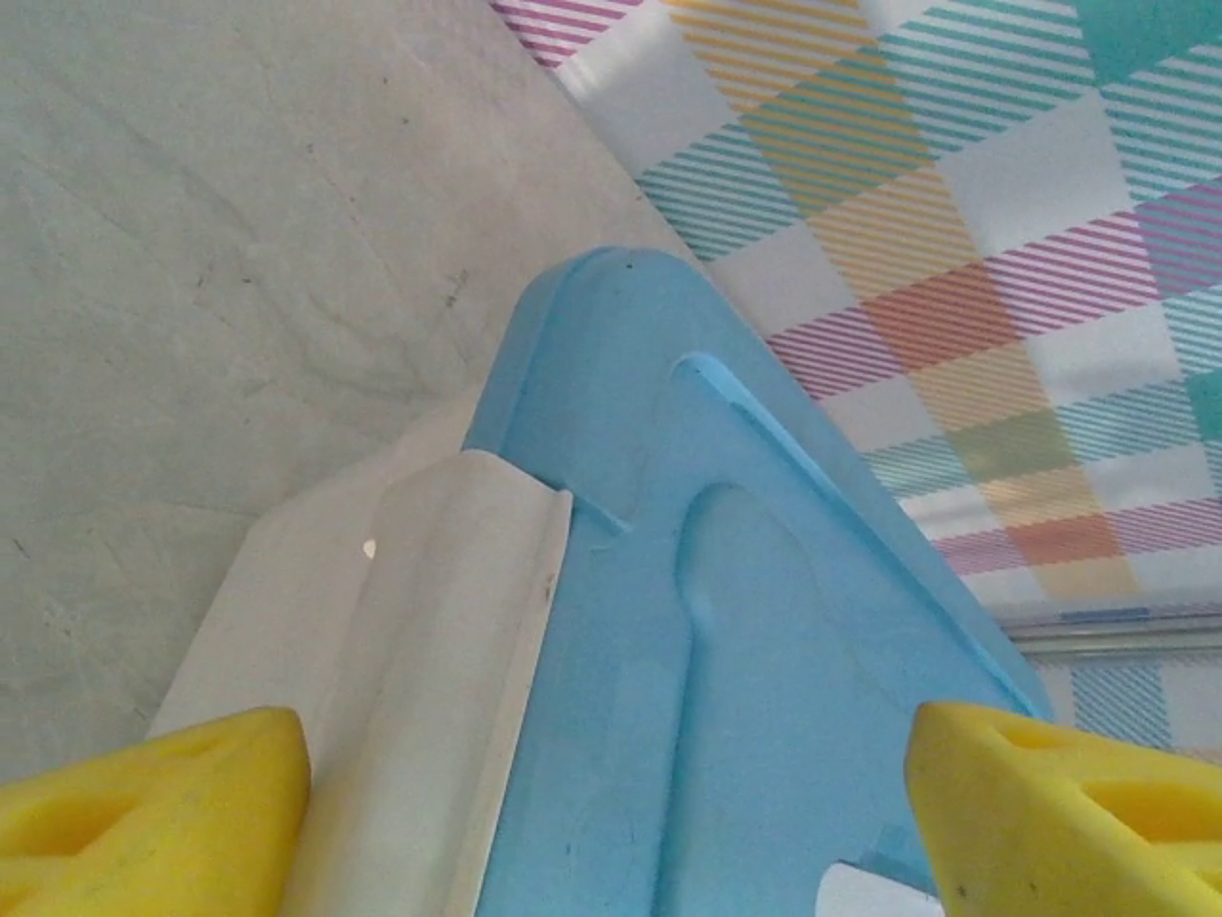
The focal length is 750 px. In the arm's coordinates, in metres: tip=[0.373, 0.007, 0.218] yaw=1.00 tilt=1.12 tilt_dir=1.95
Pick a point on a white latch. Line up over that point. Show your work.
White latch: pixel (422, 652)
Spot straight below the gripper: (522, 746)
Offset right in the picture ≈ -0.014 m
Offset up in the picture ≈ 0.011 m
Picture right, in the arm's axes = (cos(yaw), sin(yaw)) = (cos(1.00), sin(1.00)) = (0.540, 0.841)
Picture up, in the arm's axes = (-sin(yaw), cos(yaw)) = (-0.841, 0.540)
Move = offset right * picture right + offset up * picture up = -0.014 * (0.540, 0.841) + 0.011 * (-0.841, 0.540) = (-0.017, -0.006) m
Goal = tip + move = (0.373, 0.007) + (-0.017, -0.006) = (0.356, 0.001) m
Length of the move = sqrt((-0.017)^2 + (-0.006)^2) = 0.018 m
Lined up before moving (within 0.02 m)? 0.018 < 0.02, so yes
